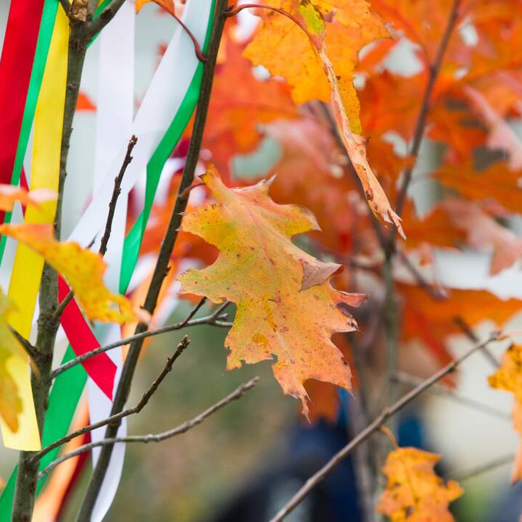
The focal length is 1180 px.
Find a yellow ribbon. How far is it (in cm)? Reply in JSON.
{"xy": [43, 213], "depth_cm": 75.9}
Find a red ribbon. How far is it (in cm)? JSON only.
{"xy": [85, 343], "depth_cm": 82.8}
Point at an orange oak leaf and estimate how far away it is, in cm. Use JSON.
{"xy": [270, 287], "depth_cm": 76.4}
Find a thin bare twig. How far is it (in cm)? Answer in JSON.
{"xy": [162, 254], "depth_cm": 82.2}
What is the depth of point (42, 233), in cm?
61.9
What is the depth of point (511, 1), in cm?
114.1
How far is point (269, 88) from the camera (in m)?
1.162
